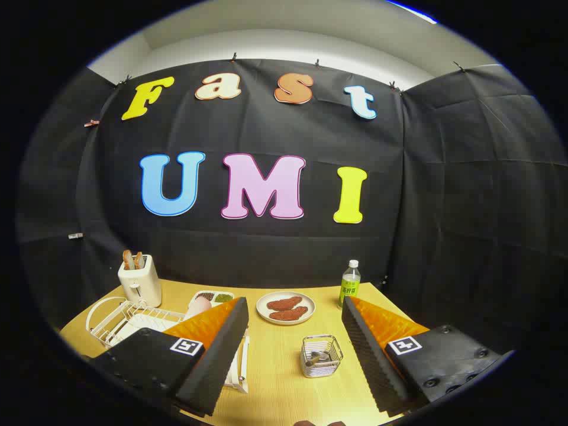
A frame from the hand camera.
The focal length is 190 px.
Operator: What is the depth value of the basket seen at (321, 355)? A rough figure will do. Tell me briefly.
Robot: Maybe 32 centimetres.
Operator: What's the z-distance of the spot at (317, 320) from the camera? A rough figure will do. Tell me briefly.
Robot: The camera is 52 centimetres from the spot at (317, 320).
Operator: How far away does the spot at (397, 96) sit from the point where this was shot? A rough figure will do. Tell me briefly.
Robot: I'd say 87 centimetres.
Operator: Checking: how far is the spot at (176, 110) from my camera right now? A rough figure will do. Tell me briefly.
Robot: The spot at (176, 110) sits about 68 centimetres away.
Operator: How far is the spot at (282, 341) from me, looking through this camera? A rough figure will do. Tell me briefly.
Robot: The spot at (282, 341) sits about 42 centimetres away.
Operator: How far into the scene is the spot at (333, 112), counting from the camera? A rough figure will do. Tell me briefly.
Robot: Its depth is about 82 centimetres.
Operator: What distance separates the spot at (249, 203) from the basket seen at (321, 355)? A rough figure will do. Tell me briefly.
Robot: Looks like 66 centimetres.
